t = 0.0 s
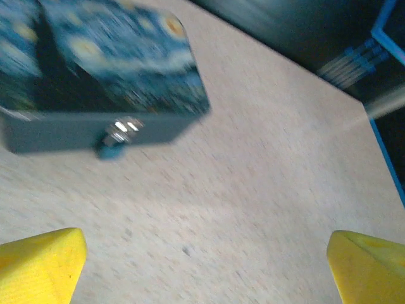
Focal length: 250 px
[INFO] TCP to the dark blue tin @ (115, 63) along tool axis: 14.9 centimeters
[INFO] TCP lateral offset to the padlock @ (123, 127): left 7.1 centimeters
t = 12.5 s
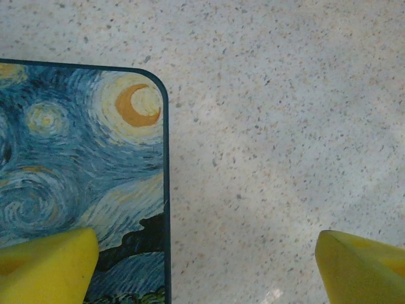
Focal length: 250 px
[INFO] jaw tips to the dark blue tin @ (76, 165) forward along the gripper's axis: 1.6 centimeters
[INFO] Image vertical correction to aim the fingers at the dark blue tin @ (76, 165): up
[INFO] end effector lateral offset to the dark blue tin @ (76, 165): left 5.2 centimeters
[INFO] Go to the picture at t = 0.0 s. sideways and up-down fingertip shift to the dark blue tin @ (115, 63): left 7.8 centimeters; up 4.5 centimeters
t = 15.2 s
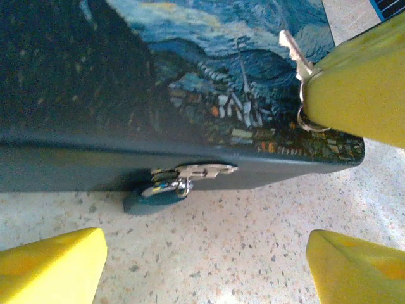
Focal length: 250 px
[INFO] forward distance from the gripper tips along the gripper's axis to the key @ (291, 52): 2.1 centimeters
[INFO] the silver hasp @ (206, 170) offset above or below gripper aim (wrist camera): up 3.0 centimeters
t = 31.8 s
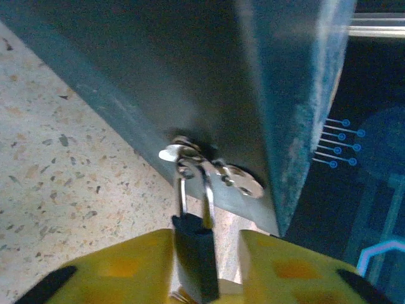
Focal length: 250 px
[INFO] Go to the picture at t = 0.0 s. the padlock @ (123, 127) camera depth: 21.0 centimeters
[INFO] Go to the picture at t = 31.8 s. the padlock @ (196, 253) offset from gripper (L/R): left 0.3 centimeters
